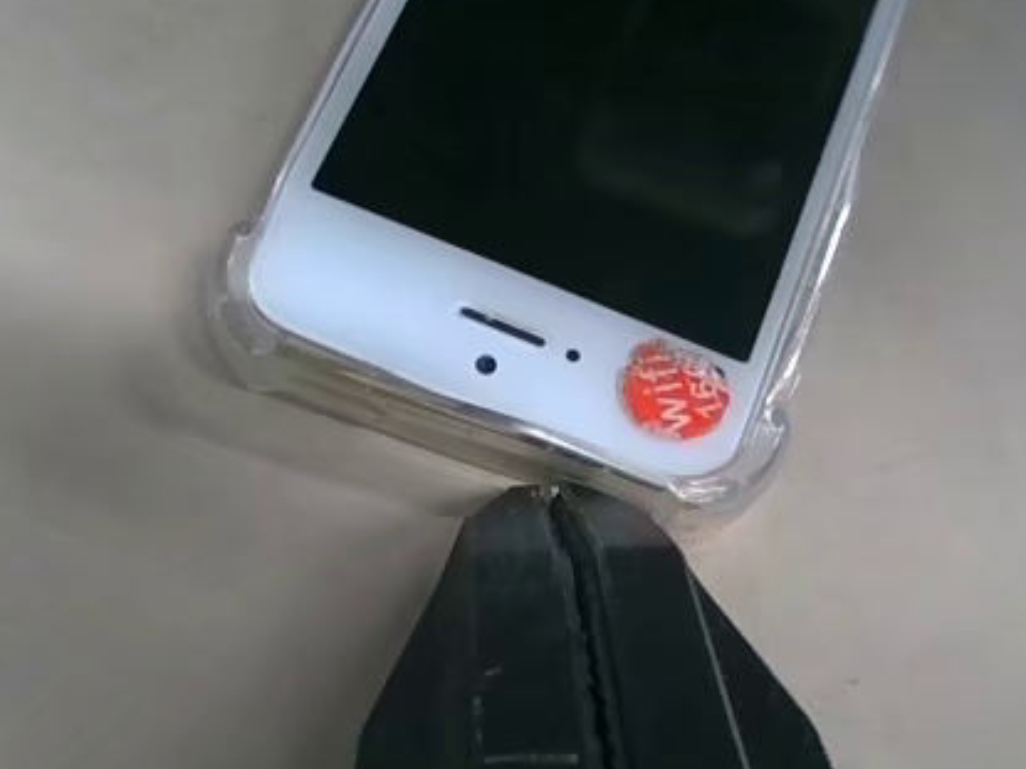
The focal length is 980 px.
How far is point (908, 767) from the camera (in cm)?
9.7
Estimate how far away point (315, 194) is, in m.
0.103
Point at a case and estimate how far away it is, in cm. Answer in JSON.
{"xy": [270, 359], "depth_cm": 9.9}
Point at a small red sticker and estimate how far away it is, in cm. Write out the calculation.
Pixel: (676, 391)
Edge pixels: (623, 372), (723, 415)
Apparent span = √((723 - 623)² + (415 - 372)²) = 109 px
Real span ≈ 1.1 cm
Depth = focal length × real span / apparent span = 980 × 1.1 / 109 = 9.9 cm
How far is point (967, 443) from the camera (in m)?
0.109
